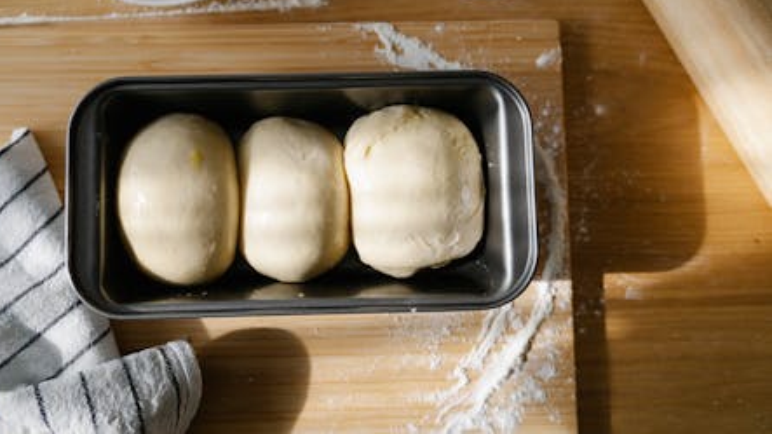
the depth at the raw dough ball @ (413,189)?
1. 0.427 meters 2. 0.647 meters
2. 0.647 meters
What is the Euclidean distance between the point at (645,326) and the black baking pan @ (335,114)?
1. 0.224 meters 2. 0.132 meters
1. 0.224 meters
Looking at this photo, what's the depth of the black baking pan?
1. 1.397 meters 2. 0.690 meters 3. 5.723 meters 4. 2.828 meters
2. 0.690 meters
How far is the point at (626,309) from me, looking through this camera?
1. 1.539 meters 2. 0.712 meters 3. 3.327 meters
2. 0.712 meters
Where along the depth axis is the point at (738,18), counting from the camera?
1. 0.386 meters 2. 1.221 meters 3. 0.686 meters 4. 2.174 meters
3. 0.686 meters
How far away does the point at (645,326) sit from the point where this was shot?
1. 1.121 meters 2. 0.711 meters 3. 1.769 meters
2. 0.711 meters
